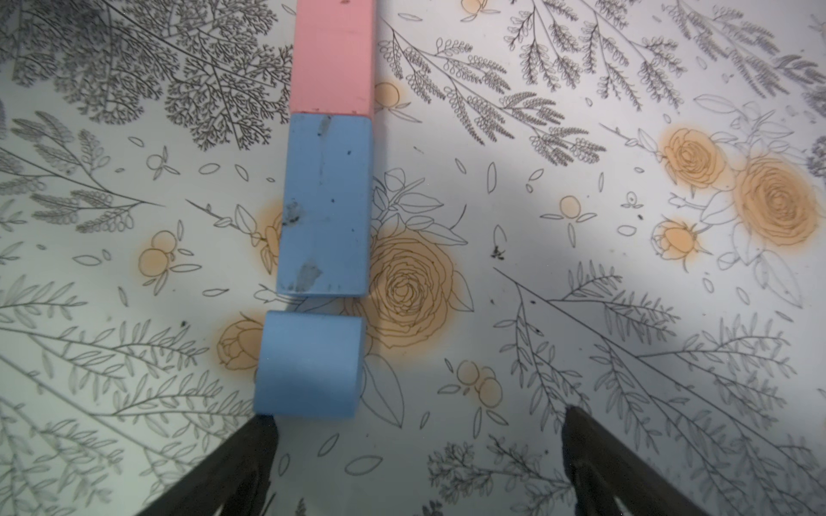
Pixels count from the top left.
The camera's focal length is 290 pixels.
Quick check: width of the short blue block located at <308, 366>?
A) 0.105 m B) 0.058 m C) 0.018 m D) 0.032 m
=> D)
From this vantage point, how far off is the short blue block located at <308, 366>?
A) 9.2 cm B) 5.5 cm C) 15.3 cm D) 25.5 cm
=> A)
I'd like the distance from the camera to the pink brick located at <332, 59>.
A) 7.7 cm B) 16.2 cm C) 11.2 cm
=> C)
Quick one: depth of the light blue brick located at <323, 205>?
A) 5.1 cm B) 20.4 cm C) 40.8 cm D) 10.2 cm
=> D)
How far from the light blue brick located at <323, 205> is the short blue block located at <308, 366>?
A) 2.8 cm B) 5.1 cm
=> B)
